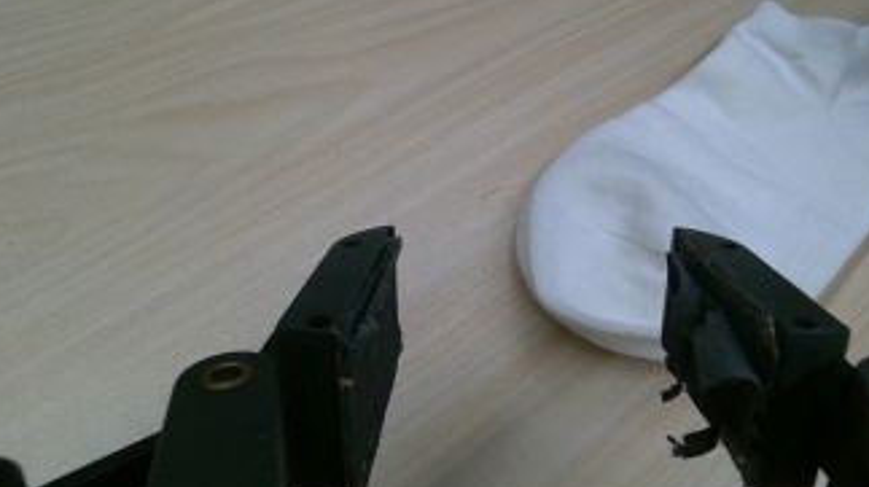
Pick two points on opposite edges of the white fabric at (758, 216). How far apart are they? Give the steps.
Actual span ~ 8.2 cm
Edges: (666, 91), (817, 295)
Span in the image = sqrt((817 - 666)**2 + (295 - 91)**2) = 254 px
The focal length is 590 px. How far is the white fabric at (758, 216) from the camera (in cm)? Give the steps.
Depth = focal length * actual span / span in the image = 590 * 8.2 / 254 = 19.0 cm
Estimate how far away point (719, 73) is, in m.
0.204
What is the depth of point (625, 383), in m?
0.153
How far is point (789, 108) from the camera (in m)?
0.210
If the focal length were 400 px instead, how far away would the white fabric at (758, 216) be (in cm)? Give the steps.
Depth = focal length * actual span / span in the image = 400 * 8.2 / 254 = 12.9 cm
